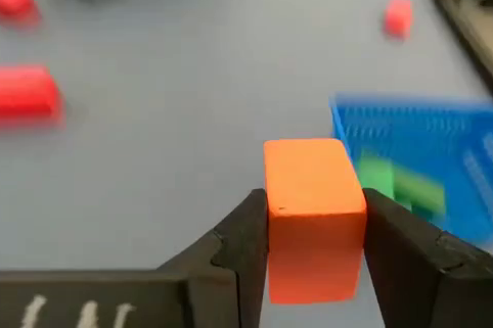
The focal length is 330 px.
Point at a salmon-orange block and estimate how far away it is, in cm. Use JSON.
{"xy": [316, 200], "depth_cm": 9.5}
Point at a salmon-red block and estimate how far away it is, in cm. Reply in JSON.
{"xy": [0, 94], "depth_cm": 24.4}
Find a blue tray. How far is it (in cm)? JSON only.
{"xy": [455, 140], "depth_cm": 29.8}
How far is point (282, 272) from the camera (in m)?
0.101
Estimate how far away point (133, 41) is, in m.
0.347
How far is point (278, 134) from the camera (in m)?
0.298
